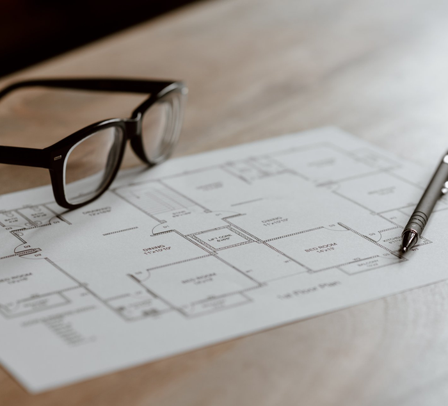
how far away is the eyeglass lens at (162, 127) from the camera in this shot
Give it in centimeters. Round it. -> 54 cm.
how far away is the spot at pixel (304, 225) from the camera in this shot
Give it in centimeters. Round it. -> 46 cm.
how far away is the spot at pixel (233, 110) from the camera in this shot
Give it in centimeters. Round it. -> 60 cm.
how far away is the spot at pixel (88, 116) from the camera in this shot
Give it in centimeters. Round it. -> 59 cm.
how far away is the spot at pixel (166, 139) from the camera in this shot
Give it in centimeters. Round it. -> 55 cm.
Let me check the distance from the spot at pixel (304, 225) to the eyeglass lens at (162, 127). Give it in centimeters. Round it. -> 13 cm.
